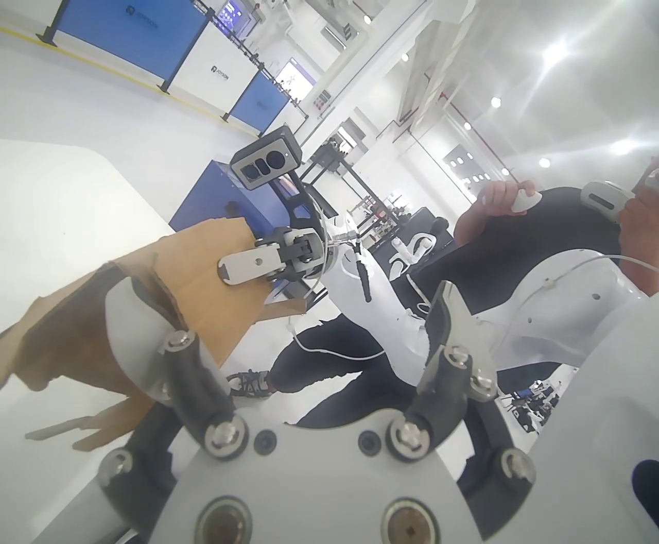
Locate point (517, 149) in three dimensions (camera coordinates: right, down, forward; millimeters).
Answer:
(4773, -2945, 5669)

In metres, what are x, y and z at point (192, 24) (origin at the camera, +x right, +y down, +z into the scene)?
(-1.513, -2.909, 2.671)

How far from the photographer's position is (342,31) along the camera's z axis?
495.9cm

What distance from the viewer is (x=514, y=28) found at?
3875mm

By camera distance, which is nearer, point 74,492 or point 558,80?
point 74,492

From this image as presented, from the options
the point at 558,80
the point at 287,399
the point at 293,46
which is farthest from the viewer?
the point at 293,46

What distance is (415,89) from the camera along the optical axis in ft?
20.261

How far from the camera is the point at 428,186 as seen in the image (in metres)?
6.616

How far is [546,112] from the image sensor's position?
4.426 m

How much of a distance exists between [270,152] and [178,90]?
4.320 metres

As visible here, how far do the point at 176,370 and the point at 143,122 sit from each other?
3140mm

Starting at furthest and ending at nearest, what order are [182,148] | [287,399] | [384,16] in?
[384,16] → [182,148] → [287,399]

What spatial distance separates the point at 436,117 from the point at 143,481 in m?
8.208

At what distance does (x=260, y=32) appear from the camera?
16.469 ft

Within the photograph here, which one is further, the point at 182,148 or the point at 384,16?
the point at 384,16

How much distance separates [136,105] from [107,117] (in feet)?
2.146

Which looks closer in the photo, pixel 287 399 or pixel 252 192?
pixel 252 192

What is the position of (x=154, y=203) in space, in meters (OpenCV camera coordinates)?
(-1.178, -0.486, 1.710)

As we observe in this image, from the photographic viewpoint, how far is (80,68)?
2017mm

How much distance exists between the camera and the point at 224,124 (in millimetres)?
4160

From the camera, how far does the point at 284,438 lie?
58 millimetres

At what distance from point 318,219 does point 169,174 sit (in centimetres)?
235.5

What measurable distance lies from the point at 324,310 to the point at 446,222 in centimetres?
199.7
